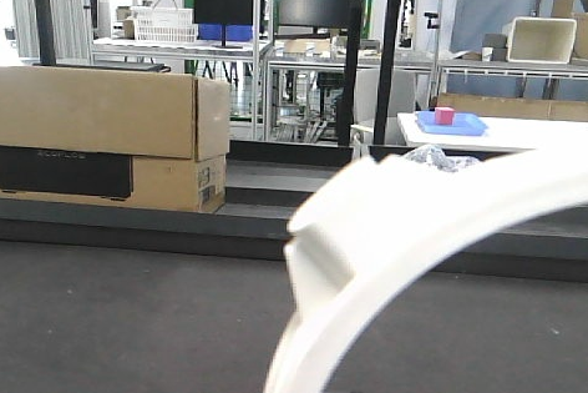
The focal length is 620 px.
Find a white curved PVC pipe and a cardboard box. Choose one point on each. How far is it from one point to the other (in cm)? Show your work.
White curved PVC pipe: pixel (385, 220), depth: about 8.6 cm
Cardboard box: pixel (61, 135), depth: about 100.3 cm
Gap in the image plane: about 41.7 cm
Depth gap = 100.3 - 8.6 = 91.7 cm
Straight-line distance = sqrt(gap in the image plane^2 + depth gap^2) = sqrt(41.7^2 + 91.7^2) = 100.7 cm
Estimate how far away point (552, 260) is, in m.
0.962
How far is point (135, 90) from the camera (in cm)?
96.5
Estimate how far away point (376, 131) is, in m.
1.896
